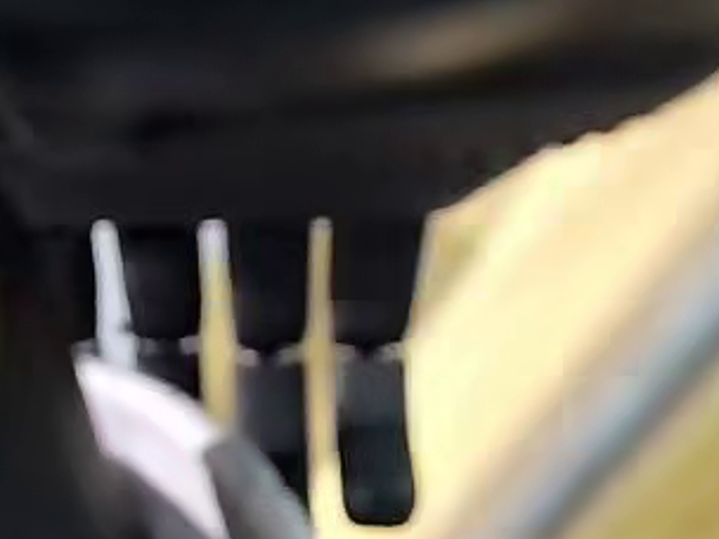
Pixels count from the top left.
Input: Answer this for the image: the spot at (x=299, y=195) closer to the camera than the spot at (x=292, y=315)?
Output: yes
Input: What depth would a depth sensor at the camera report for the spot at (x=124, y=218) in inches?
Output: Measured from the camera, the spot at (x=124, y=218) is 2.8 inches away.
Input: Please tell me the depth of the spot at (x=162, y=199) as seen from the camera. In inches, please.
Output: The spot at (x=162, y=199) appears at a camera distance of 2.7 inches.
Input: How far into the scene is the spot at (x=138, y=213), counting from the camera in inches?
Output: The spot at (x=138, y=213) is at a depth of 2.7 inches.
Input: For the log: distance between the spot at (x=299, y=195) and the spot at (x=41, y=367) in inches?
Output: The actual distance between the spot at (x=299, y=195) and the spot at (x=41, y=367) is close to 1.2 inches.
